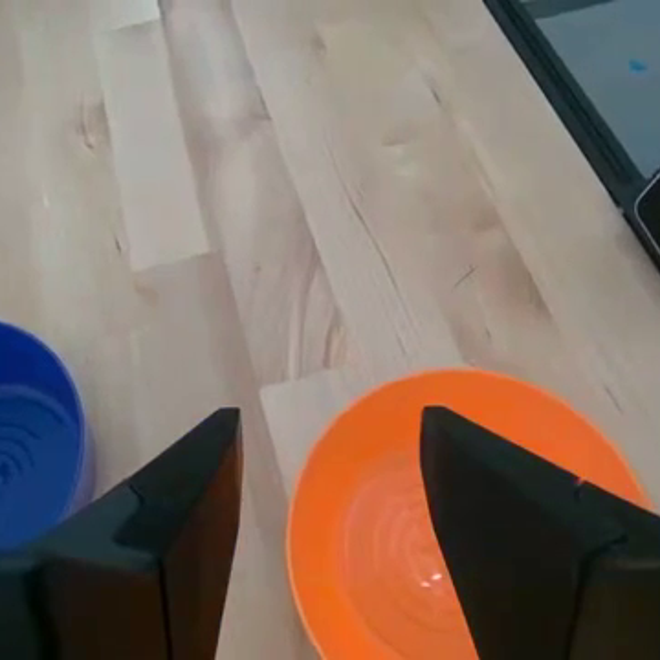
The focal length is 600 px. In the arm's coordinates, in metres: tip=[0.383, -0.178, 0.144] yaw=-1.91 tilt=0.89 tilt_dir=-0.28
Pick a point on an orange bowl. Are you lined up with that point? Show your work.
Orange bowl: pixel (369, 574)
Spot straight below the gripper: (339, 564)
Gap right in the image ≈ 0.012 m
Gap up in the image ≈ -0.003 m
Image right, in the arm's axes = (cos(yaw), sin(yaw)) = (cos(-1.91), sin(-1.91)) = (-0.333, -0.943)
Image up, in the arm's axes = (-sin(yaw), cos(yaw)) = (0.943, -0.333)
Move = gap right × image right + gap up × image up = 0.012 × (-0.333, -0.943) + (-0.003) × (0.943, -0.333) = (-0.007, -0.010) m
New position = tip + move = (0.383, -0.178) + (-0.007, -0.010) = (0.376, -0.188) m
Distance to move = √((-0.007)² + (-0.010)²) = 0.012 m
Lined up (within 0.02 m)? 0.012 < 0.02, so yes
